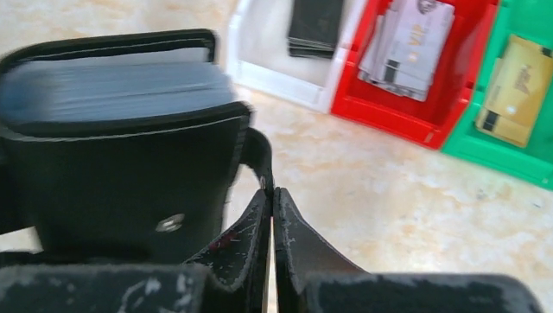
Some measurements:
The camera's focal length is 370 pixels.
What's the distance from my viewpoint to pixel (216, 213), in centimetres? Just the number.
14.8
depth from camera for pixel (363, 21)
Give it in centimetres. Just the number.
35.7
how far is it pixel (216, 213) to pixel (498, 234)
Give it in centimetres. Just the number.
36.2
